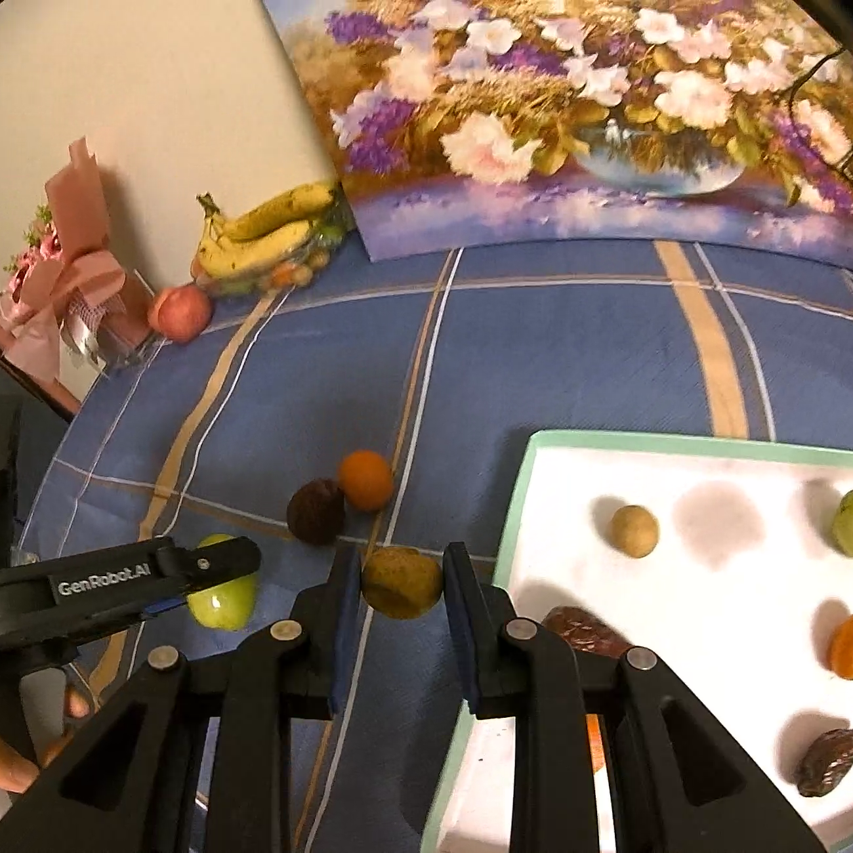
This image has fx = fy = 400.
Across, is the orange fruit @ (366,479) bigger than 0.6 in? yes
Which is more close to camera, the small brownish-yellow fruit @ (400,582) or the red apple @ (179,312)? the small brownish-yellow fruit
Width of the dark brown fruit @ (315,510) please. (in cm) 3.5 cm
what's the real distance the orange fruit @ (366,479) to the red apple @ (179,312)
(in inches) 15.2 in
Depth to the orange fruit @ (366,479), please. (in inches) 8.8 in
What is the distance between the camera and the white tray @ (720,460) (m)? 0.163 m
